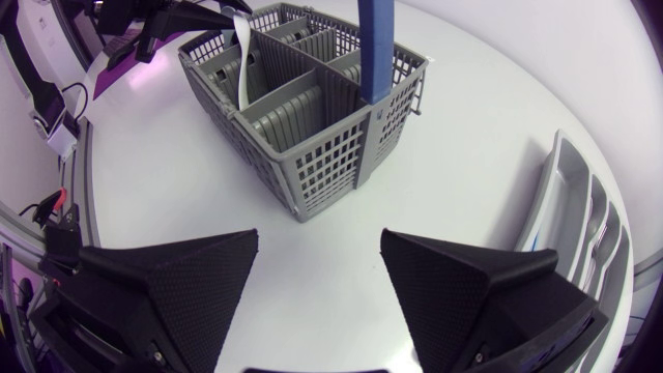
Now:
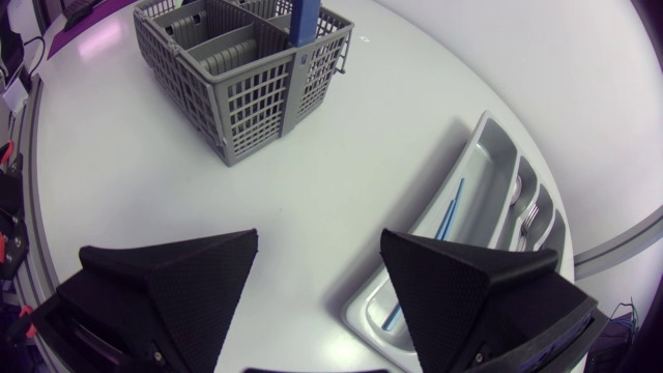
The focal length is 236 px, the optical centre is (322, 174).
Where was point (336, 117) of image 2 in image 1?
[414, 153]
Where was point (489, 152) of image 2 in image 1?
[563, 173]
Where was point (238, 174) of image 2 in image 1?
[313, 231]
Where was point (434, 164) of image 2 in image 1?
[514, 195]
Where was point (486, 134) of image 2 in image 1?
[561, 155]
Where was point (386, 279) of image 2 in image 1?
hidden
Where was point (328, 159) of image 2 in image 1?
[411, 204]
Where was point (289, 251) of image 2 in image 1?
[372, 309]
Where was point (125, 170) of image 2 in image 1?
[187, 223]
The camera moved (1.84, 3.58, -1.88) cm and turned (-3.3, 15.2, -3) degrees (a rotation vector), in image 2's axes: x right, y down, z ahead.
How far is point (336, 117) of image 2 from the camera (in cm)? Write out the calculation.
Same point in image 1: (414, 153)
Lens distortion: small
Corrected for the turn = (414, 153) rotated by (3.3, -15.2, 3) degrees = (349, 144)
Parallax in y = 144 - 117 = 27 px
Pixels from centre = 144 - 174 = -30 px
Depth = (focal length * move down - pixels from centre * move ahead) / parallax = (236 * 3.58 - (-30) * (-1.88)) / 27 = (844.88 - 56.4) / 27 = 788.48 / 27 = 29.2 cm
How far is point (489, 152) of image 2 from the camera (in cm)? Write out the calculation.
Same point in image 1: (563, 173)
Lens distortion: too large to triangulate
Depth: about 32.4 cm
